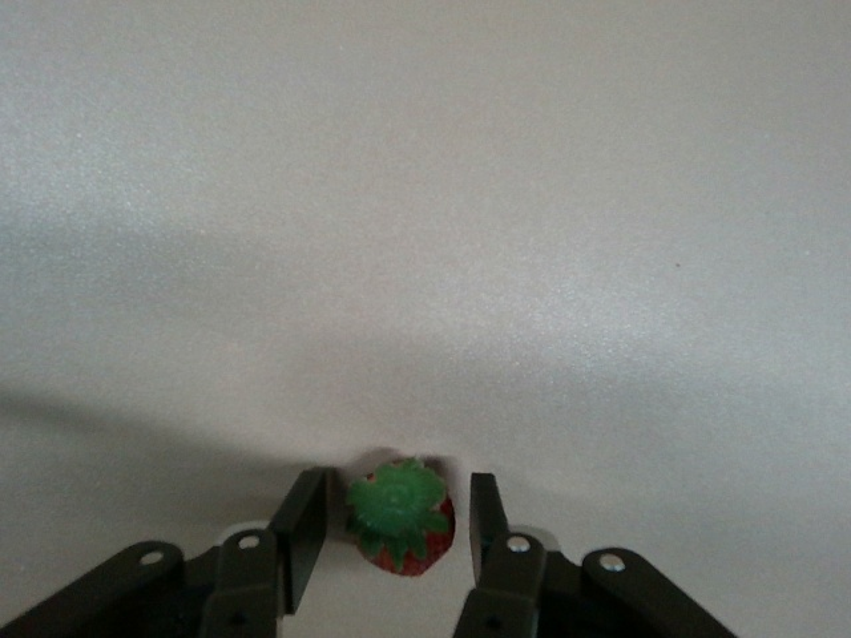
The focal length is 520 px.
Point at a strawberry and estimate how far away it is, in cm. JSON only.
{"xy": [403, 512], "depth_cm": 15.0}
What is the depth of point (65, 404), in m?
0.142
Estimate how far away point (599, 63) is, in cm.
16.7
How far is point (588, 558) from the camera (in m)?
0.110
